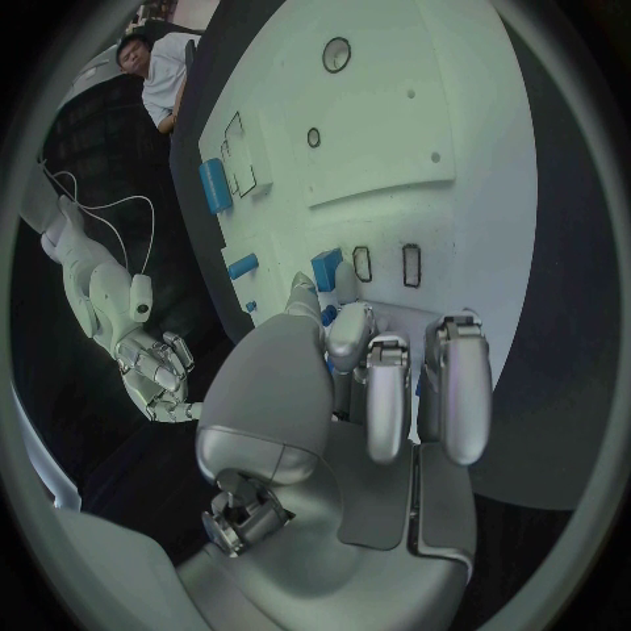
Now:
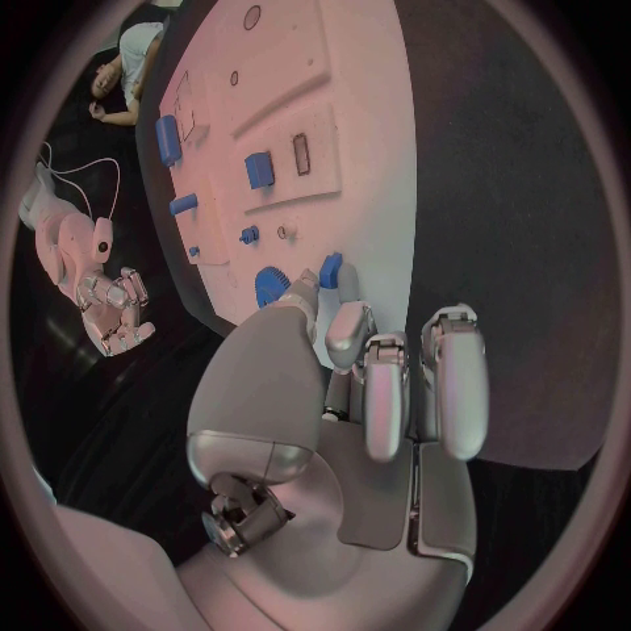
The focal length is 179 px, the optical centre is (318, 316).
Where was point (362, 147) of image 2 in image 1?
[478, 274]
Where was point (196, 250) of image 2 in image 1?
[253, 305]
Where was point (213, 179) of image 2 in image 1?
[279, 245]
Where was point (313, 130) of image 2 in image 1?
[431, 247]
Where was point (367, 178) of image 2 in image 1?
[476, 305]
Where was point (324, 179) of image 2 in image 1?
[436, 300]
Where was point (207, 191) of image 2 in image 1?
[269, 254]
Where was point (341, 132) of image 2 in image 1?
[459, 251]
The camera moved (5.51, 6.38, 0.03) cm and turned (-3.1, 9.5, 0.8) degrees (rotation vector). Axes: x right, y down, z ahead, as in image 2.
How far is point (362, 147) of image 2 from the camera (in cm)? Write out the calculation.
Match in image 1: (478, 274)
Lens distortion: too large to triangulate
Depth by eye ≈ 9.8 cm
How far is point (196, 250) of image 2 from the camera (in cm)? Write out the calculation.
Match in image 1: (253, 305)
Lens distortion: too large to triangulate
Depth by eye ≈ 24.9 cm
